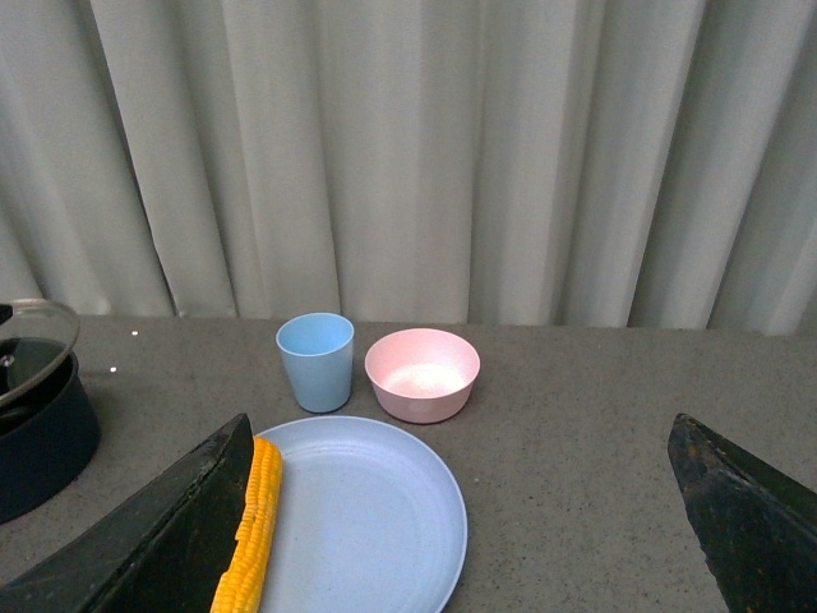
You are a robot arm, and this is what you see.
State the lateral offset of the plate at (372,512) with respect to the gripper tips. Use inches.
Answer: 1.5 inches left.
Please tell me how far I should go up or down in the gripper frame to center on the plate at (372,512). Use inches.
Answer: 11.1 inches down.
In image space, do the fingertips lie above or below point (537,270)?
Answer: Below.
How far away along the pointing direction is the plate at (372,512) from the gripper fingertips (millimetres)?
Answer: 203 millimetres.
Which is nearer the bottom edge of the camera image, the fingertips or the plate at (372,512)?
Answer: The plate at (372,512).
